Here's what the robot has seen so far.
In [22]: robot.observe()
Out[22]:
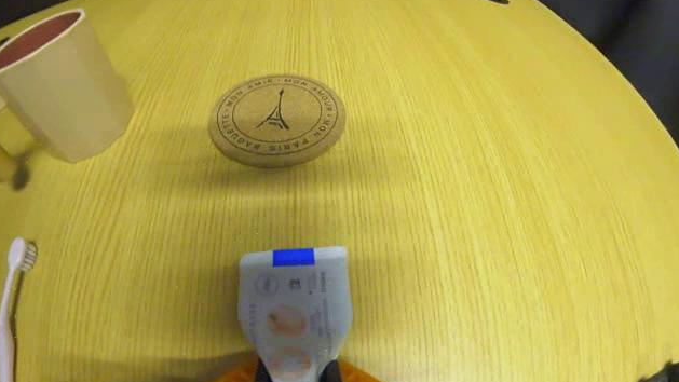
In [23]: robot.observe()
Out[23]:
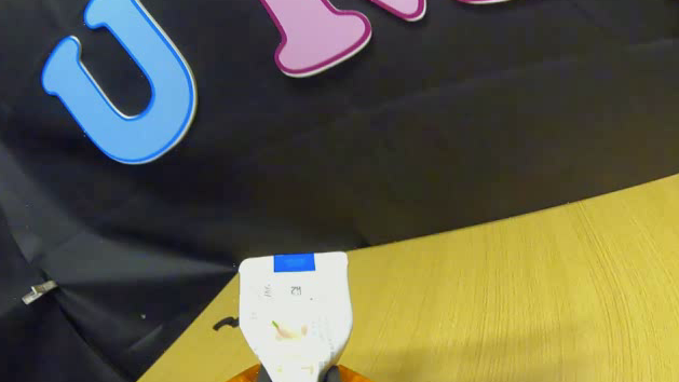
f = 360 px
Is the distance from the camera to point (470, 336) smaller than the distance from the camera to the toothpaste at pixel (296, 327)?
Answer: no
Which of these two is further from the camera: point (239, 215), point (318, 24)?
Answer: point (239, 215)
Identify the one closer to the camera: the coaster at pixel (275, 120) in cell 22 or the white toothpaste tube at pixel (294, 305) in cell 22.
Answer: the white toothpaste tube
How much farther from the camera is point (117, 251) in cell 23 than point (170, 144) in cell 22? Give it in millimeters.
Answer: 435 millimeters
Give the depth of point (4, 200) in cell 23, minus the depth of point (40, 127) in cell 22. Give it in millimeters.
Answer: 423 millimeters
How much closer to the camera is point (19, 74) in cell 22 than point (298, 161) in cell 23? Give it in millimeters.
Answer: 408 millimeters
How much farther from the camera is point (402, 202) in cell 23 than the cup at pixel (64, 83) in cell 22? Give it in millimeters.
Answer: 393 millimeters
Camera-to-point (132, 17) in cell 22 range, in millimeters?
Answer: roughly 345 millimeters
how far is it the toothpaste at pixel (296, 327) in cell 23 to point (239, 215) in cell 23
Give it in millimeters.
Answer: roughly 496 millimeters
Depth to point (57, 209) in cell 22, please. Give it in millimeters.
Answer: roughly 177 millimeters
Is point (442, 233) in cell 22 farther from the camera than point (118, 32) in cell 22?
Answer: no
